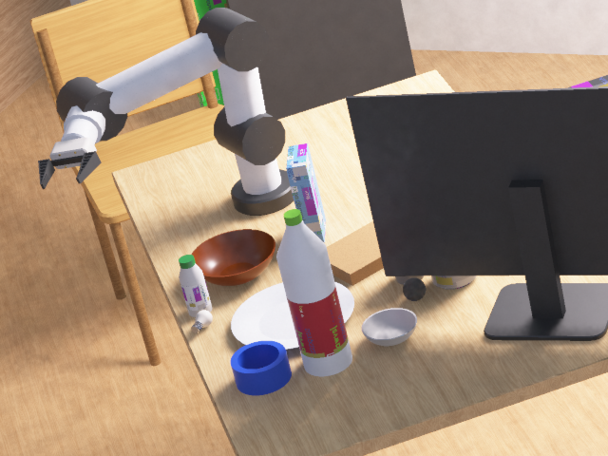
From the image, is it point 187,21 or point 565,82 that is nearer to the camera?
point 187,21

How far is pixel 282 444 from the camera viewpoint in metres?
3.619

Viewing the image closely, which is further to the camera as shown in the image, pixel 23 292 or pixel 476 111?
pixel 23 292

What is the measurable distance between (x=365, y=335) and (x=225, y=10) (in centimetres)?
78.1

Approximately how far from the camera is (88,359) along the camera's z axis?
5.607m

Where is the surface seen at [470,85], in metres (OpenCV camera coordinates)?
(0.507, -0.435, 6.502)

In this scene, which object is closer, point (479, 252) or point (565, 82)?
point (479, 252)

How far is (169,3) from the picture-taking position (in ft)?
18.123

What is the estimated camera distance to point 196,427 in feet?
17.168

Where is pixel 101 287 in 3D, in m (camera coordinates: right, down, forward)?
(-0.561, 0.164, 5.917)

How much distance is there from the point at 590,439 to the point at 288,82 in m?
1.779

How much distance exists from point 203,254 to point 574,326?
0.805 metres

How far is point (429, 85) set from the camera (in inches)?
183.10

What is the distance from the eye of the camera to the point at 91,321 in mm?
5770

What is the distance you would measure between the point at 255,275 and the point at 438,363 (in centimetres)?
48.9

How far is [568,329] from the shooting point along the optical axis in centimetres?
371.7

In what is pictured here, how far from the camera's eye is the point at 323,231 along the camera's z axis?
4175 mm
